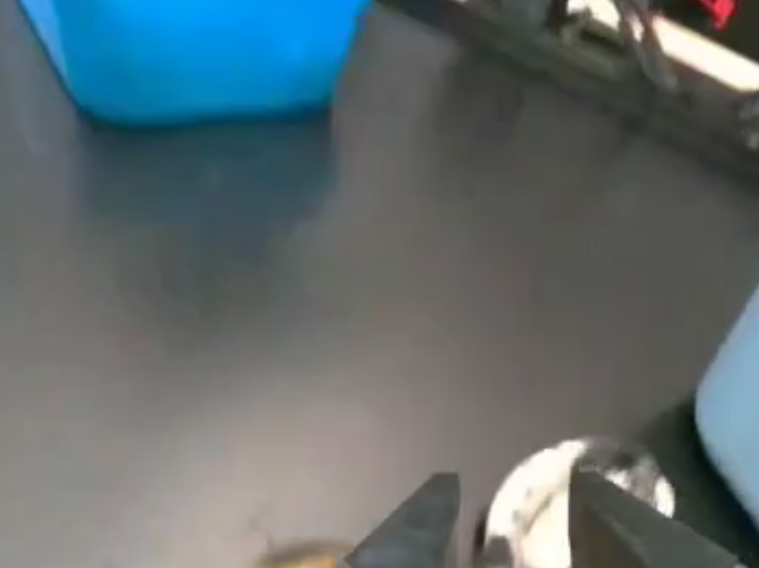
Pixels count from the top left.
Which way should the camera pan to bring the utensil seen at (523,540) to the centre of the view, right or left? Answer in JSON.
Answer: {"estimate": "right"}
Which way should the camera pan to bring the utensil seen at (523,540) to the centre of the view, right or left? Answer in JSON.
Answer: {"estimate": "right"}
